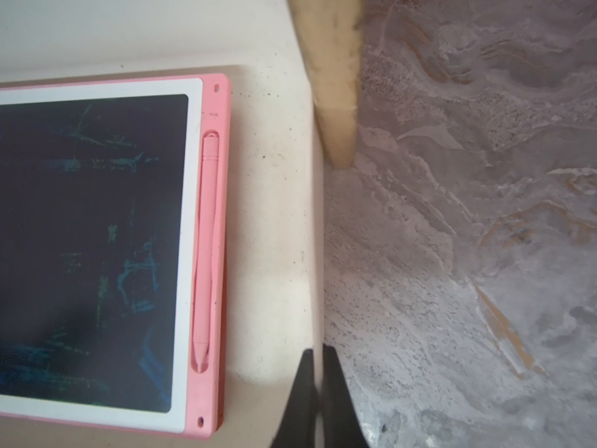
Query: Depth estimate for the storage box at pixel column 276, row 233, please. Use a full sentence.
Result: From the lens, the storage box at pixel column 276, row 233 is about 158 millimeters away.
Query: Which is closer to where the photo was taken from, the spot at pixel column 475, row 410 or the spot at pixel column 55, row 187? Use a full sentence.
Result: Of the spot at pixel column 475, row 410 and the spot at pixel column 55, row 187, nearest the camera position is the spot at pixel column 475, row 410.
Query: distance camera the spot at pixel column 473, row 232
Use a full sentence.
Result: In this image, the depth of the spot at pixel column 473, row 232 is roughly 140 millimeters.
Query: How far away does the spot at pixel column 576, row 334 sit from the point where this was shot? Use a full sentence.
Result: Relative to the camera, the spot at pixel column 576, row 334 sits at a depth of 128 millimeters.
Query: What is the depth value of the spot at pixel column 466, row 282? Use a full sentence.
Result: Looking through the camera, the spot at pixel column 466, row 282 is about 140 millimeters away.
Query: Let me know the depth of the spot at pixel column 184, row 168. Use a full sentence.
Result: The range from the camera to the spot at pixel column 184, row 168 is 143 millimeters.
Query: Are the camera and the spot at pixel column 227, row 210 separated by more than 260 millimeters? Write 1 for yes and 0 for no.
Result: 0
